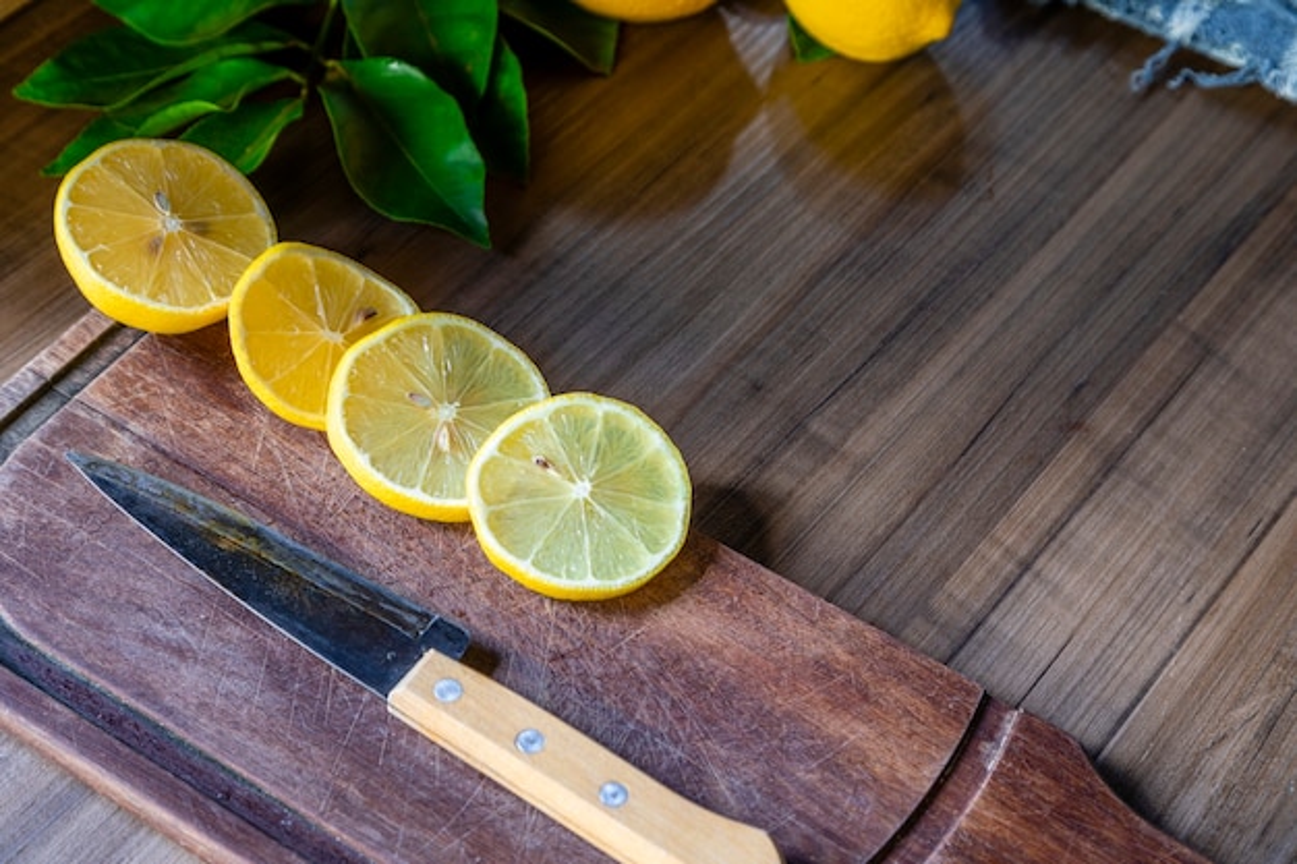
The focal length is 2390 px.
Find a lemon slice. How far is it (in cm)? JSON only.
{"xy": [158, 233], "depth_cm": 64.1}
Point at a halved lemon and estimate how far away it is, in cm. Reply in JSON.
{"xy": [581, 498], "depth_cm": 59.8}
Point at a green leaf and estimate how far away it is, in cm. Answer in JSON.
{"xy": [133, 65], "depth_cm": 70.7}
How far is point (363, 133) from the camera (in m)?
0.701
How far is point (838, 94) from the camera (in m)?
0.742
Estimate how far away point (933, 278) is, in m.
0.693
